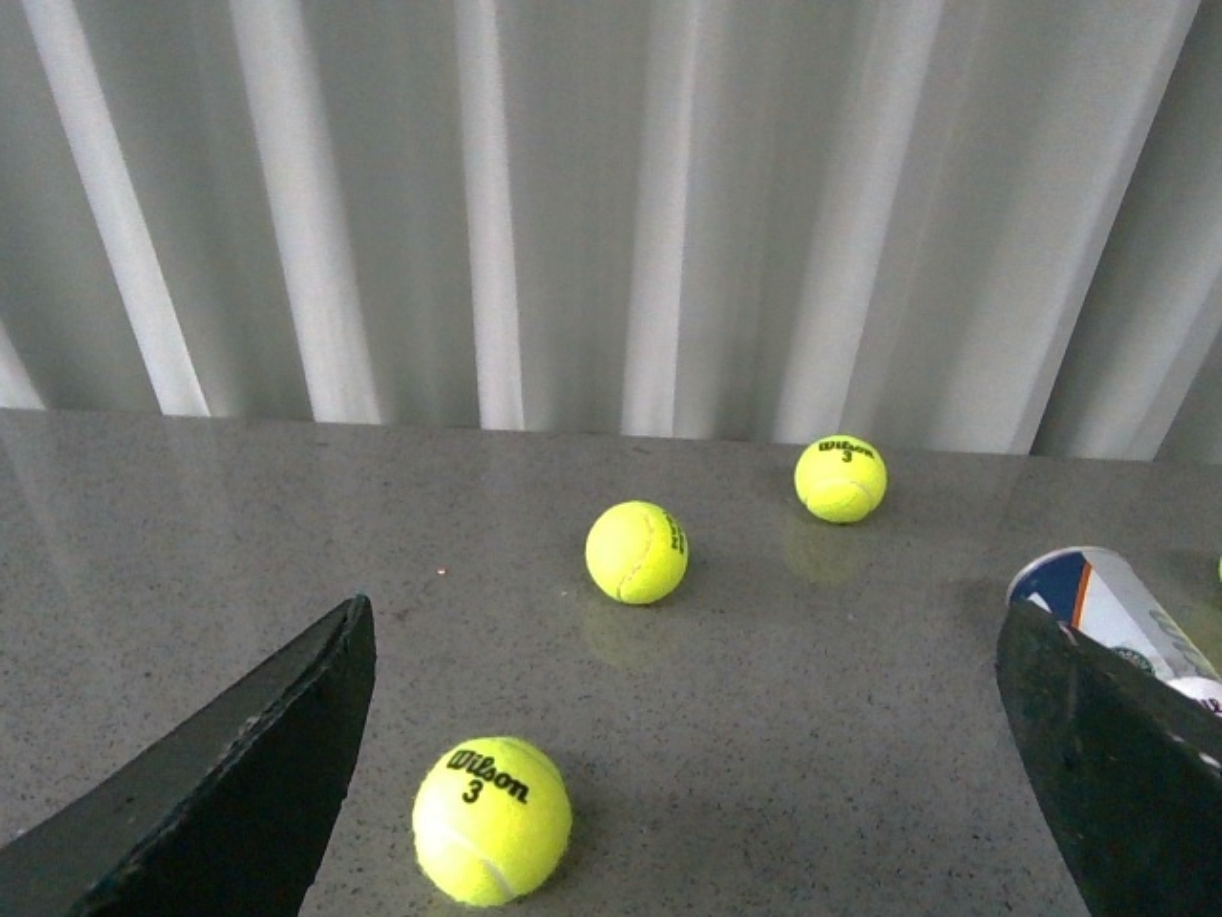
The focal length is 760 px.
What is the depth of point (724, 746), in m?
0.414
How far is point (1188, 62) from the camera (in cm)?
54.9
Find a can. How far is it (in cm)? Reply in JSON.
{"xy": [1089, 587], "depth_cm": 39.7}
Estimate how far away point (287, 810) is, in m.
0.078
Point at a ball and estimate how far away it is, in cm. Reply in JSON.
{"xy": [489, 812], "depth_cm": 30.8}
